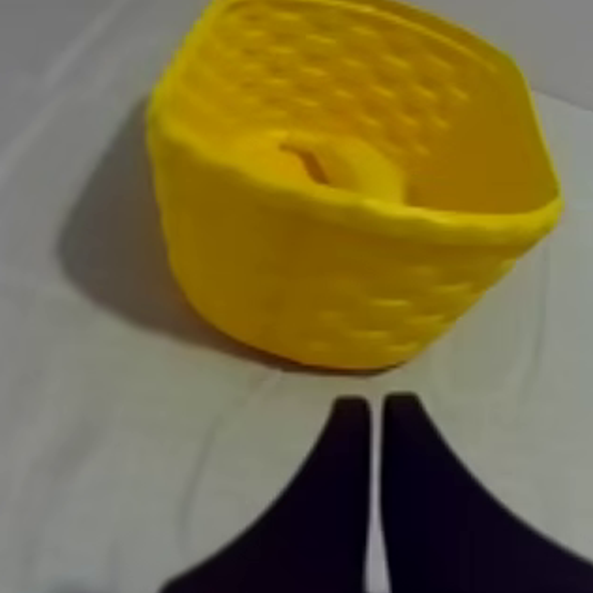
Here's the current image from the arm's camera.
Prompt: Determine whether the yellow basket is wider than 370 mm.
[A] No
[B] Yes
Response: A

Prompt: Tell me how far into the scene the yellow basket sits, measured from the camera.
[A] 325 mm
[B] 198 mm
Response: A

